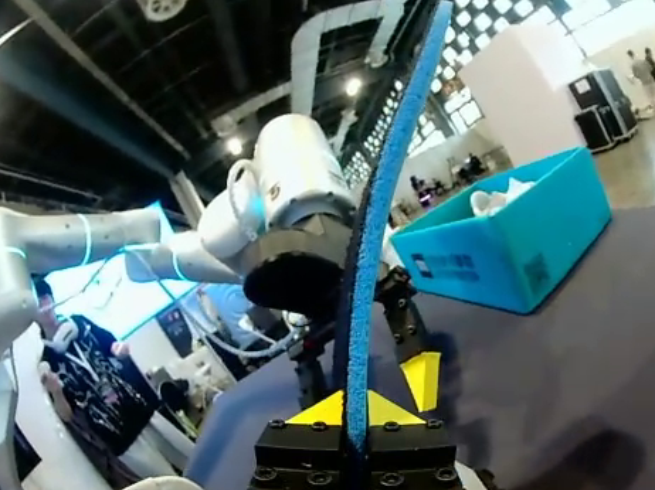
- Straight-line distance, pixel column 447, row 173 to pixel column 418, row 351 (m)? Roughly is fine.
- 7.4 metres
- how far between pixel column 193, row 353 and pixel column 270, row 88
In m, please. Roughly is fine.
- 5.5 metres
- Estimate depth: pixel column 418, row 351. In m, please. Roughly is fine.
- 0.2 metres
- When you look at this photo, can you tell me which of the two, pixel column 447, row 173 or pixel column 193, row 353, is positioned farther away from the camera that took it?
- pixel column 447, row 173
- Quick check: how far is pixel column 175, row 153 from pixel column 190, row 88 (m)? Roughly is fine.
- 1.7 metres
